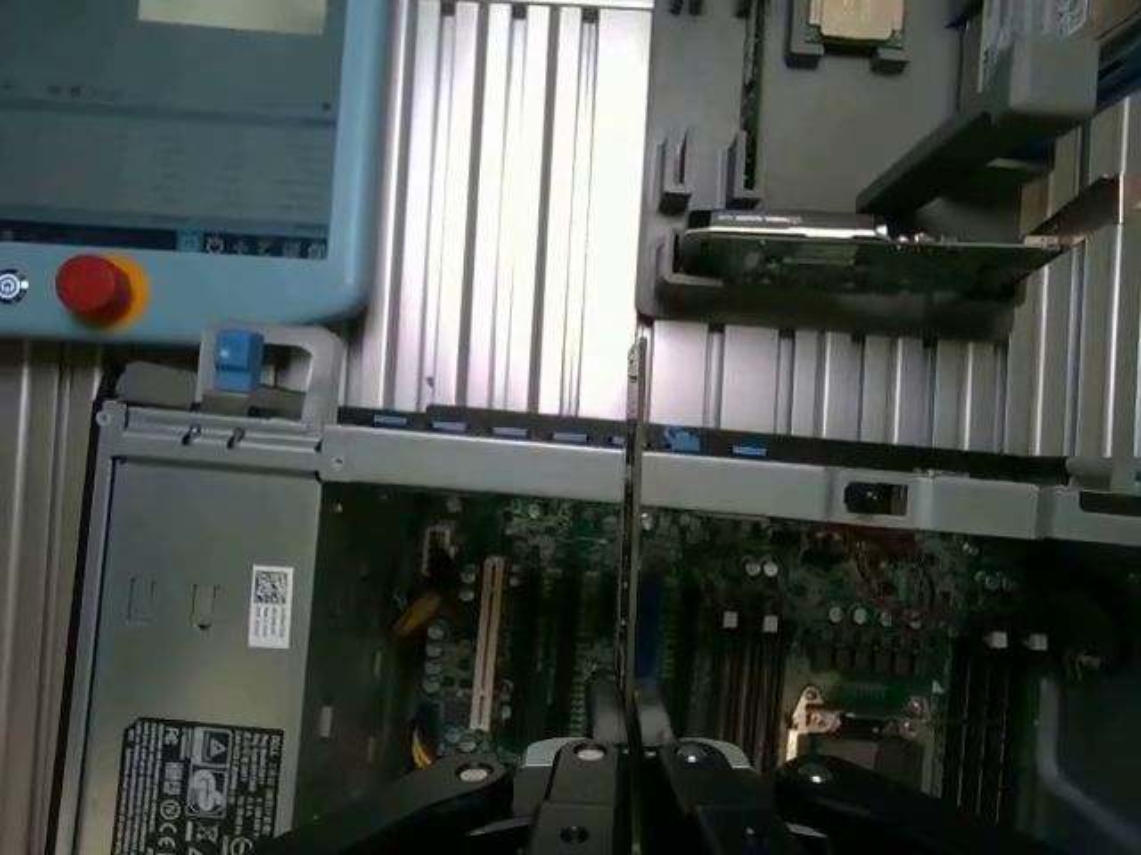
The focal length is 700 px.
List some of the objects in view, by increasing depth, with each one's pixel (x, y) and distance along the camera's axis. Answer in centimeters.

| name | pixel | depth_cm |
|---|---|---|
| open metal computer chassis | [182, 494] | 21.9 |
| green computer motherboard | [897, 654] | 36.0 |

